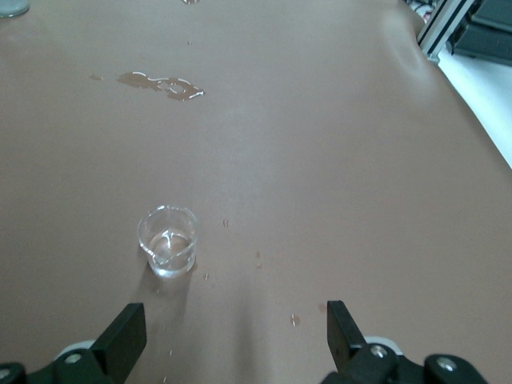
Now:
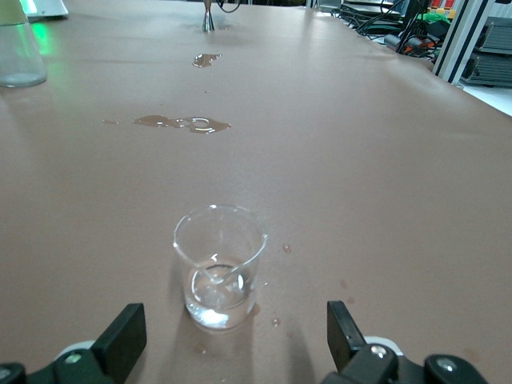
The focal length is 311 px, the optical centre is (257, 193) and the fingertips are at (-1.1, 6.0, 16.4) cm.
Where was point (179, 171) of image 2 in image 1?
[155, 143]
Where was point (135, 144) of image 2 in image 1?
[118, 108]
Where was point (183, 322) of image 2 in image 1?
[146, 273]
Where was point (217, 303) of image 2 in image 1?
[169, 264]
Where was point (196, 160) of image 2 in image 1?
[170, 132]
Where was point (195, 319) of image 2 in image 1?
[154, 272]
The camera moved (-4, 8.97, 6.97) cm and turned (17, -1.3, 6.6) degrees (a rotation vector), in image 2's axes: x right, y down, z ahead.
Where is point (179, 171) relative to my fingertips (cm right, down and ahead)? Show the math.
Same point in image 1: (155, 143)
Lens distortion: small
With the camera's turn undone = (155, 143) rotated by (-17, 1.3, -6.6) degrees = (163, 247)
Disparity in y = 247 − 171 = 76 px
Pixels from centre = 247 − 193 = 54 px
Depth = (focal length × move down − pixels from centre × move ahead) ÷ disparity = (311 × 8.97 − 54 × 6.97) ÷ 76 = (2789.67 − 376.38) ÷ 76 = 2413.29 ÷ 76 = 31.8 cm
Right of the camera = (x − centre x) × depth ÷ focal length = (179 − 257) × 31.8 ÷ 311 = -8.0 cm
Down from the camera = (y − centre y) × depth ÷ focal length = (171 − 193) × 31.8 ÷ 311 = -2.2 cm
From the fingertips = (right, down, depth) − fingertips = (-8.0, -2.2, 31.8) − (-1.1, 6.0, 16.4) = (-6.9, -8.2, 15.4) cm
Is that point where the fingertips would close? no
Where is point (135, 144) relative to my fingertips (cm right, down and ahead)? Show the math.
Same point in image 1: (118, 108)
Lens distortion: small
With the camera's turn undone = (118, 108) rotated by (-17, 1.3, -6.6) degrees = (127, 218)
Disparity in y = 218 − 144 = 74 px
Pixels from centre = 218 − 193 = 25 px
Depth = (focal length × move down − pixels from centre × move ahead) ÷ disparity = (311 × 8.97 − 25 × 6.97) ÷ 74 = (2789.67 − 174.25) ÷ 74 = 2615.42 ÷ 74 = 35.3 cm
Right of the camera = (x − centre x) × depth ÷ focal length = (135 − 257) × 35.3 ÷ 311 = -13.8 cm
Down from the camera = (y − centre y) × depth ÷ focal length = (144 − 193) × 35.3 ÷ 311 = -5.6 cm
From the fingertips = (right, down, depth) − fingertips = (-13.8, -5.6, 35.3) − (-1.1, 6.0, 16.4) = (-12.7, -11.6, 18.9) cm
Is that point where the fingertips would close? no
